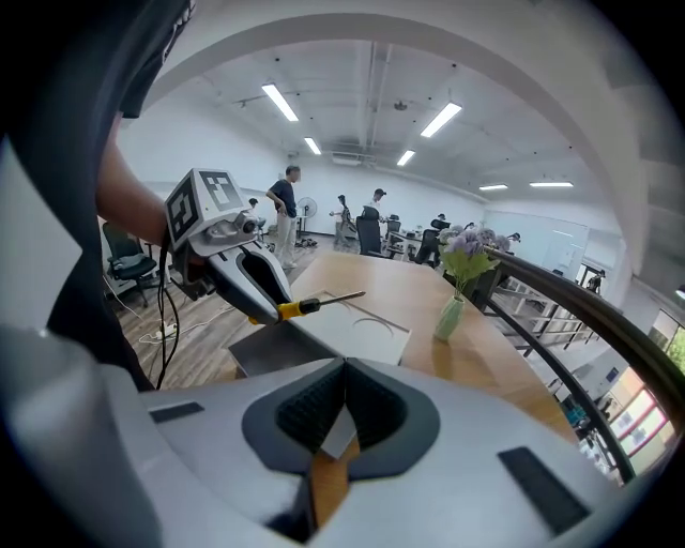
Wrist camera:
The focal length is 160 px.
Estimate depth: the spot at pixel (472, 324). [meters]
Estimated at 0.485 meters.
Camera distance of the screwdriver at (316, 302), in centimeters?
That's 16.9 centimeters.
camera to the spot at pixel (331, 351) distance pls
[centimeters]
Depth: 25.6 centimeters.
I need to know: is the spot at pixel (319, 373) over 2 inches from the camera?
yes
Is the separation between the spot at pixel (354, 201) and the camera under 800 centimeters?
yes
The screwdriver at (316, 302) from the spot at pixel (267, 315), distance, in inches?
I'd say 2.3 inches.
